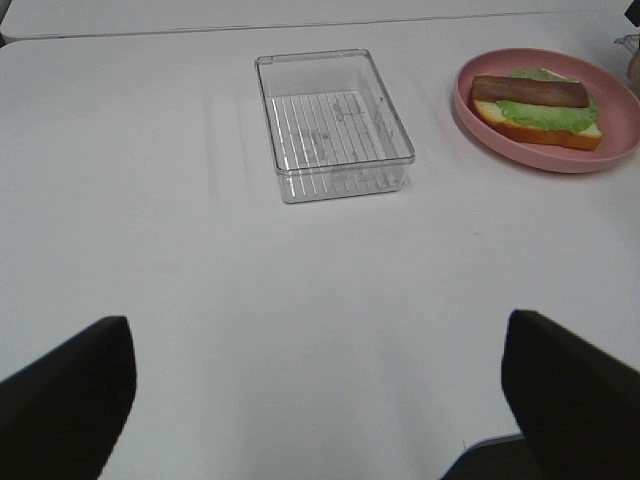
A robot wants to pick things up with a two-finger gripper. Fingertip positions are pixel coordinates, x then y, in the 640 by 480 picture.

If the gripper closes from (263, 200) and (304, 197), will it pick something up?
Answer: No

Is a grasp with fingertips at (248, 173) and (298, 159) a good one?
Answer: Yes

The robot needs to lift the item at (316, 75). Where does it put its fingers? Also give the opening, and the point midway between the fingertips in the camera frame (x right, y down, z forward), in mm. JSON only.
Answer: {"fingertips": [[250, 139], [286, 135]], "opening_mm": 39, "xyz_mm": [-52, -85, 522]}

